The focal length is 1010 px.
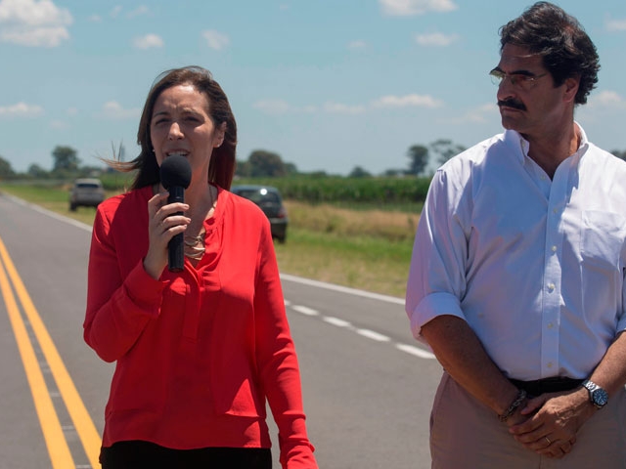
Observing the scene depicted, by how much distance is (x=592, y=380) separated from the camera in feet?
9.78

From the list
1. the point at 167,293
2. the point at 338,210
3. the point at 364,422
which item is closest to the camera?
the point at 167,293

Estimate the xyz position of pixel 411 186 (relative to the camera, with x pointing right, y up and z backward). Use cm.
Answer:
(581, 286, -5937)

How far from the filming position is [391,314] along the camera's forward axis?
13.6 metres

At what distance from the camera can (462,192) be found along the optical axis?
3089mm

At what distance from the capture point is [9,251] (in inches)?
1014

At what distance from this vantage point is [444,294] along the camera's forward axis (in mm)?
3023

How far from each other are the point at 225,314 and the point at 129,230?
1.23 ft

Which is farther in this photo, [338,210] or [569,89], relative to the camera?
[338,210]

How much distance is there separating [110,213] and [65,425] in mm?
4871

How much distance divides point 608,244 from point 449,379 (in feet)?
2.11

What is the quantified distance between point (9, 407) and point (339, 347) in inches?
151

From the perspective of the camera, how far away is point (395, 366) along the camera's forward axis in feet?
31.7

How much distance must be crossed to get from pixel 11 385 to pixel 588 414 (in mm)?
6924

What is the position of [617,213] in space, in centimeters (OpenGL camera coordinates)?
(93, 6, -307)

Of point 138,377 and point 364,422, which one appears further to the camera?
point 364,422

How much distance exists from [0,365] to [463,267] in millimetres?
7687

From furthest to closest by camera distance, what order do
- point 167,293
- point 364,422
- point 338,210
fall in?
point 338,210, point 364,422, point 167,293

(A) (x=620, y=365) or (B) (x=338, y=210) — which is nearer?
(A) (x=620, y=365)

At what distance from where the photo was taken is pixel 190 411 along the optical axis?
2905 millimetres

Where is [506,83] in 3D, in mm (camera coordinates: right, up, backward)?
(600, 469, -3120)

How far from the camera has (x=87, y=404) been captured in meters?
8.14

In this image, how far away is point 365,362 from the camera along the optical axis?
9.93 metres
